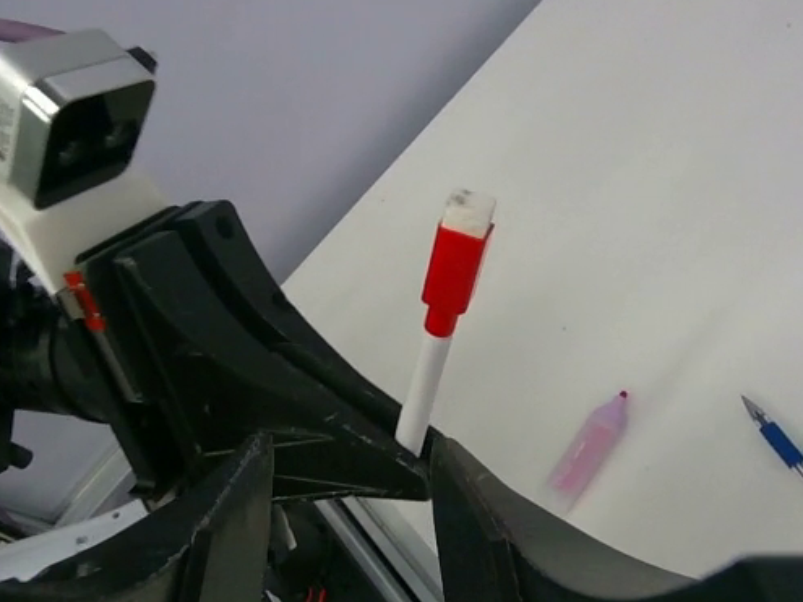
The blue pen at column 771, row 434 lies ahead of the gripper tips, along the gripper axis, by 13.9 centimetres.
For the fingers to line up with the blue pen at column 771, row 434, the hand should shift 26.0 centimetres right.
